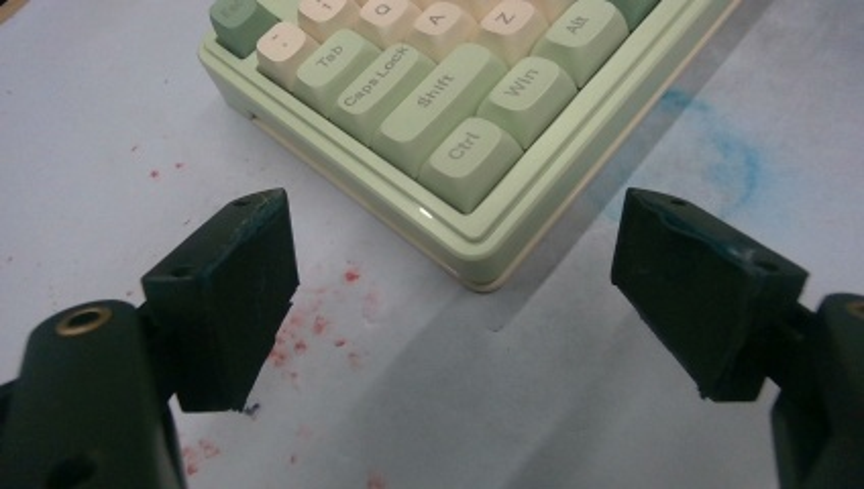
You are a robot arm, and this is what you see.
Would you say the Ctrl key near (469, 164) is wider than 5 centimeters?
no
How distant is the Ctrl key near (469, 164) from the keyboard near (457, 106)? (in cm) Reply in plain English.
The distance of the keyboard near (457, 106) from the Ctrl key near (469, 164) is about 2.0 centimeters.
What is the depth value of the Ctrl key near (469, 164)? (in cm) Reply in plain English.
The camera is separated from the Ctrl key near (469, 164) by 10.8 centimeters.
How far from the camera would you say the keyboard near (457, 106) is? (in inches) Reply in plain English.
The keyboard near (457, 106) appears at a camera distance of 4.6 inches.
